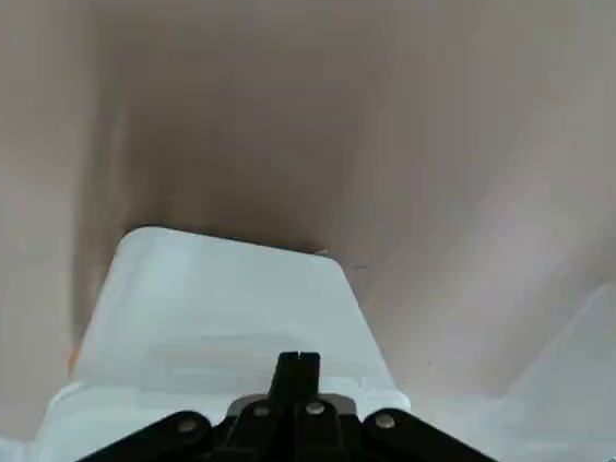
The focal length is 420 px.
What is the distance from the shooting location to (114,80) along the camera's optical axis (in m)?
0.184

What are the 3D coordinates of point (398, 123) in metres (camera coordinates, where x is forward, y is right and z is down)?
(0.218, 0.047, -0.056)

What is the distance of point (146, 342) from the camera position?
16.5 centimetres

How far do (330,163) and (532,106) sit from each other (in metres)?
0.116

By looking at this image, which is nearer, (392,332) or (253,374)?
(253,374)

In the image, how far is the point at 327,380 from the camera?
0.567ft

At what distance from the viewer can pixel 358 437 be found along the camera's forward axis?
0.104 metres

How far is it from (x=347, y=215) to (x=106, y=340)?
0.142 m

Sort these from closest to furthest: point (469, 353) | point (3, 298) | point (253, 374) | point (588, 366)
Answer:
point (253, 374)
point (3, 298)
point (469, 353)
point (588, 366)

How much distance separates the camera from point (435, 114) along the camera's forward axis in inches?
8.59

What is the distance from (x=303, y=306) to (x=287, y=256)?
44mm

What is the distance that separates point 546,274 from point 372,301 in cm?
13.8

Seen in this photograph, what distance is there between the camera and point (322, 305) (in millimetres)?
217

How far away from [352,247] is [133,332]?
0.460 feet

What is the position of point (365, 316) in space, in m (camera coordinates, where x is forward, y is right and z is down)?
(0.309, 0.042, 0.062)

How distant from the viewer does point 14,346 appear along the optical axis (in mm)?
269

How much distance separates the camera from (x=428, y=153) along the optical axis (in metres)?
0.233

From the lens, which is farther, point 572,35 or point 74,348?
point 74,348

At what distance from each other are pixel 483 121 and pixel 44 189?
0.228 m

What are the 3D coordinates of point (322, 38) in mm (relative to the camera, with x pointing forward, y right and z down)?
(187, 7, -86)

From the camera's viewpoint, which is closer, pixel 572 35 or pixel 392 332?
pixel 572 35

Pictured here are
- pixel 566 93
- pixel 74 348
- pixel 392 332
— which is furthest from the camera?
pixel 392 332

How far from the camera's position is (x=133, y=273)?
197mm
